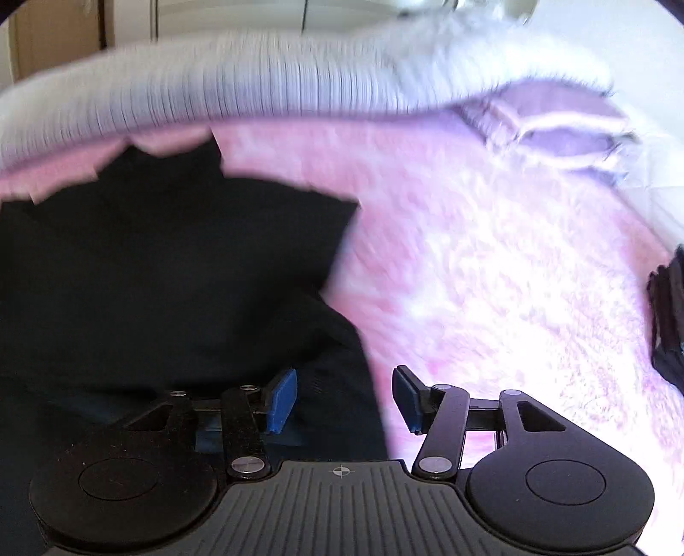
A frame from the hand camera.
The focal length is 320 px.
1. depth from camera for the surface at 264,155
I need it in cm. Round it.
38 centimeters.
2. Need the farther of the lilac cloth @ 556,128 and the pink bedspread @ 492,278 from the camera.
The lilac cloth sits farther back.
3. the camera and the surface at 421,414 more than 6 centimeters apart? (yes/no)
yes
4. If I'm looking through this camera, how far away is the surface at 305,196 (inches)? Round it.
Approximately 12 inches.
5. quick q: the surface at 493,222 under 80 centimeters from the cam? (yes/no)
yes
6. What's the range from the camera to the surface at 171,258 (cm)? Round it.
I'd say 23 centimeters.
